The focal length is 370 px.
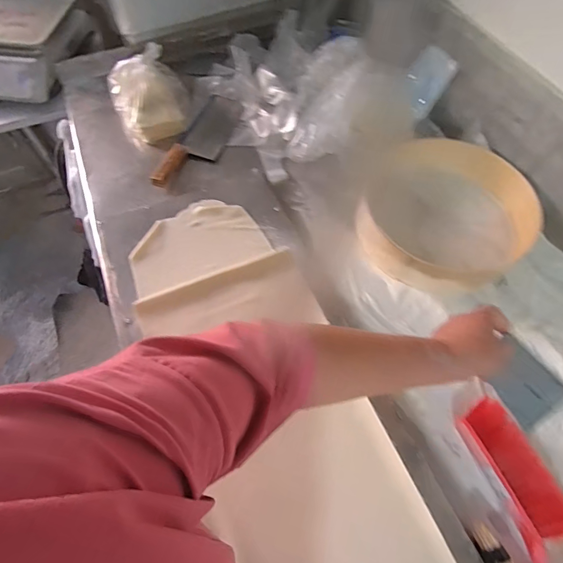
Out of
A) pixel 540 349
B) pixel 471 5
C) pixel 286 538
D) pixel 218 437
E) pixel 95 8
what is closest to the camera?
pixel 218 437

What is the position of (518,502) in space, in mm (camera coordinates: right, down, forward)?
(312, 296, 498)

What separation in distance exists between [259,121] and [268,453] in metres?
0.737

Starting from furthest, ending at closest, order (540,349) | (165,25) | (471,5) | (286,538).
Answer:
(165,25) → (471,5) → (540,349) → (286,538)

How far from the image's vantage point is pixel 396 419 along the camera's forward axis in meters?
0.557

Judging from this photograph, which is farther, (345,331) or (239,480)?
(239,480)

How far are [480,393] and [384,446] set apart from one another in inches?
8.52

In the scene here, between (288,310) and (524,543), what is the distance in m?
0.444

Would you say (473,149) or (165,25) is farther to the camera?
(165,25)

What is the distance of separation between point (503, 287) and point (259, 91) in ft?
2.293

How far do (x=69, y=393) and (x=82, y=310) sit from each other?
4.981 ft

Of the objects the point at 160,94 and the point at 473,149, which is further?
the point at 160,94

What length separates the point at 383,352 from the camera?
35.4cm

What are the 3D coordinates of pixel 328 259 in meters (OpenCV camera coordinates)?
(0.083, -0.039, 0.702)

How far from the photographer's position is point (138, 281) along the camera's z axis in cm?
66.2

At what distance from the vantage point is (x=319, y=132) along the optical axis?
76.9 centimetres

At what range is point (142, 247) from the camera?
694 mm

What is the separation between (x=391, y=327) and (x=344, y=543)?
34.5 centimetres

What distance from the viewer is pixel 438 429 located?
1.856 feet

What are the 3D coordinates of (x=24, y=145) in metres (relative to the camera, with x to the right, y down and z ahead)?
(-1.115, -0.580, 1.558)

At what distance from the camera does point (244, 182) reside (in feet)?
2.512

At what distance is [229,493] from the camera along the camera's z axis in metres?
0.405

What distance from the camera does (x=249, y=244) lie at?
2.307 feet
